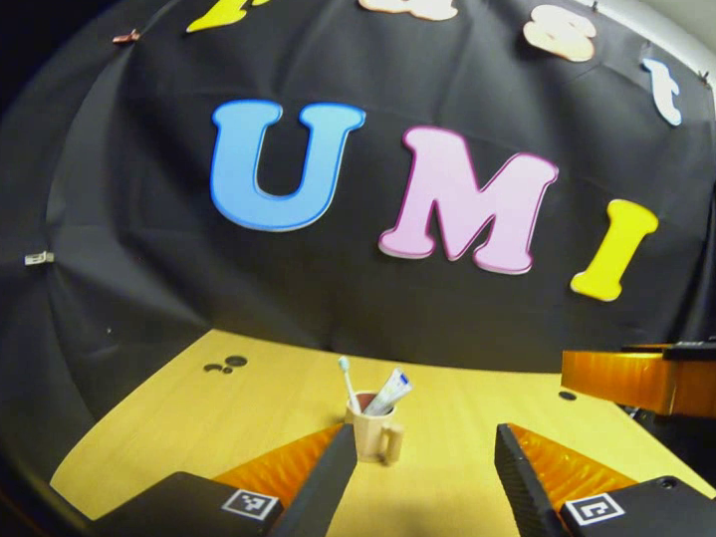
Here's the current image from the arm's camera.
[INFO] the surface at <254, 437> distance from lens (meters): 0.461
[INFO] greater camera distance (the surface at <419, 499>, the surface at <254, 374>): surface at <254, 374>
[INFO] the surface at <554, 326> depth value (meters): 0.689
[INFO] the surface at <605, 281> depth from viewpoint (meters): 0.623
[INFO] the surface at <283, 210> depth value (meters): 0.654
